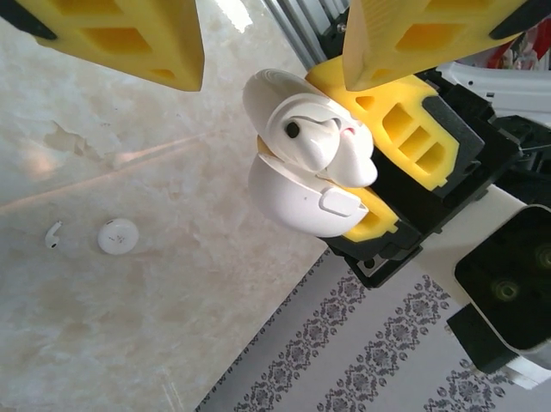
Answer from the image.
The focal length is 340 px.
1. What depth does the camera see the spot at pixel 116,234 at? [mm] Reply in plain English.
423 mm from the camera.
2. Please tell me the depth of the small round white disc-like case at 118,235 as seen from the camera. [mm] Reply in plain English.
Depth: 425 mm.
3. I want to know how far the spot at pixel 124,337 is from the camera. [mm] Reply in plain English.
That's 526 mm.
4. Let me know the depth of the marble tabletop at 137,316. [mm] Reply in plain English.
It's roughly 522 mm from the lens.
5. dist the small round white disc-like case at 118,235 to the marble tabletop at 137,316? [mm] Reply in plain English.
It comes to 167 mm.
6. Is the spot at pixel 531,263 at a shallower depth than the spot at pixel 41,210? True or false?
True.
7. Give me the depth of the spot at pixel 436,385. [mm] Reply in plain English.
I'd say 564 mm.
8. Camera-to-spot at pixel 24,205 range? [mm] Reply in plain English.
The camera is 368 mm from the spot at pixel 24,205.
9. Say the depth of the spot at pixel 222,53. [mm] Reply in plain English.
The camera is 418 mm from the spot at pixel 222,53.
